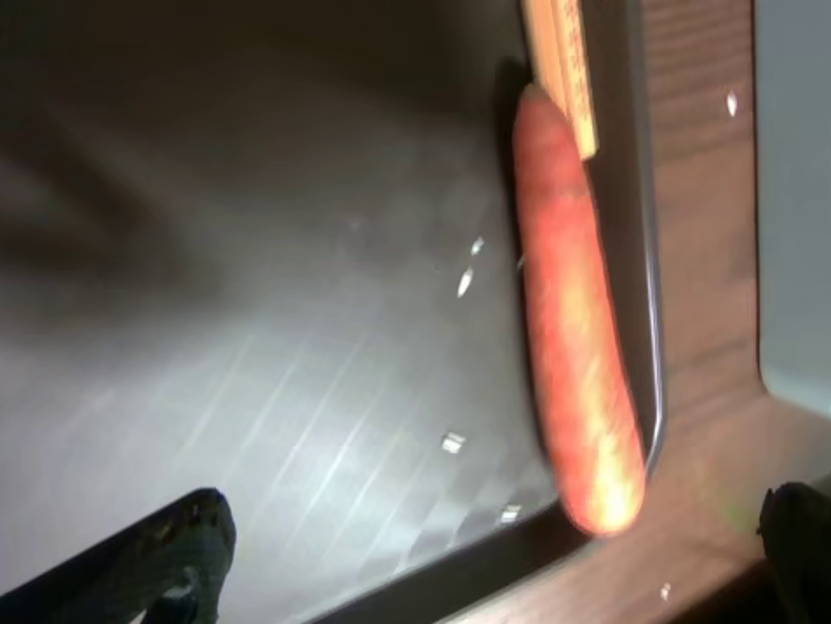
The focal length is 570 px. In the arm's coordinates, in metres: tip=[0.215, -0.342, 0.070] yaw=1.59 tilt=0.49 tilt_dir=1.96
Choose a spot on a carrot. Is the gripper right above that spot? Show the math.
Carrot: at (586, 408)
Going straight down, the gripper lands at: (376, 366)
Error right in the picture ≈ 0.054 m
Error up in the picture ≈ -0.012 m
Picture right, in the arm's axes = (cos(yaw), sin(yaw)) = (cos(1.59), sin(1.59)) = (-0.019, 1.000)
Picture up, in the arm's axes = (-sin(yaw), cos(yaw)) = (-1.000, -0.019)
Move = error right · picture right + error up · picture up = 0.054 · (-0.019, 1.000) + (-0.012) · (-1.000, -0.019) = (0.011, 0.054) m
Target = tip + move = (0.215, -0.342) + (0.011, 0.054) = (0.226, -0.288) m
Length of the move = √(0.011² + 0.054²) = 0.055 m
Lined up (within 0.02 m)? 0.055 ≥ 0.02, so no
